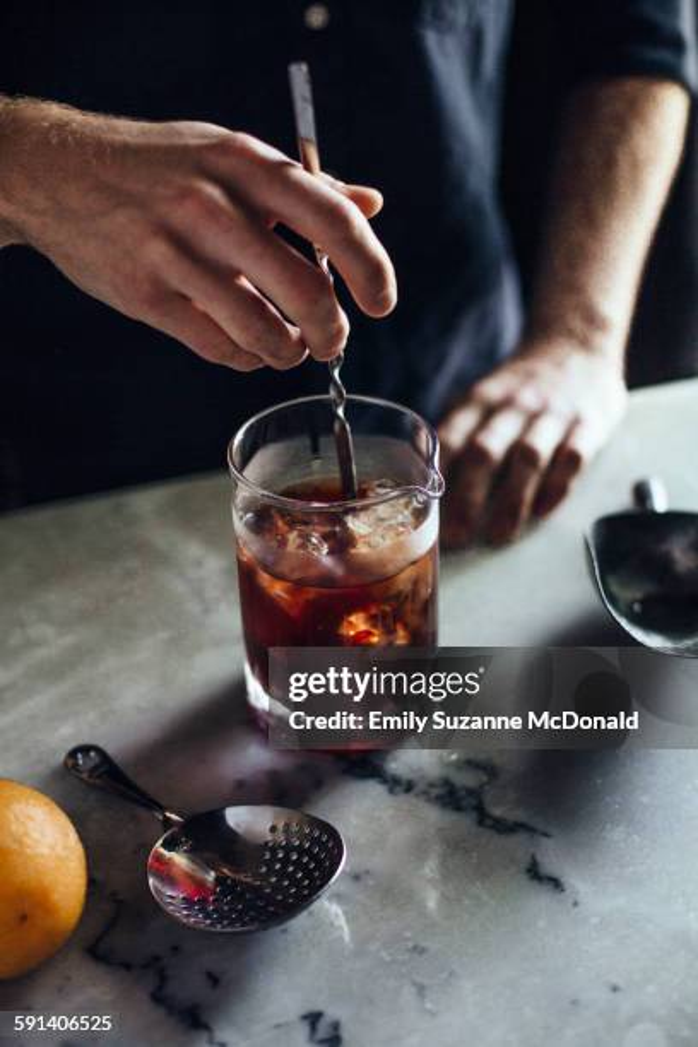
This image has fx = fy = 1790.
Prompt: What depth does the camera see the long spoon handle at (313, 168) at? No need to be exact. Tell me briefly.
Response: Maybe 763mm.

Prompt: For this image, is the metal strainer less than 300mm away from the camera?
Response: no

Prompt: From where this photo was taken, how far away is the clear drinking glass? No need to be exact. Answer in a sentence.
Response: I'd say 749mm.

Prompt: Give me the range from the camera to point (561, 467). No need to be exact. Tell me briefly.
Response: Approximately 960mm.

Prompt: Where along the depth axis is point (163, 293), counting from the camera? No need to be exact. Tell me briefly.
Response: Maybe 766mm.

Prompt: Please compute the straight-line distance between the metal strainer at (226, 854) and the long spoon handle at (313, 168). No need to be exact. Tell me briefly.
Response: Somewhere around 292mm.

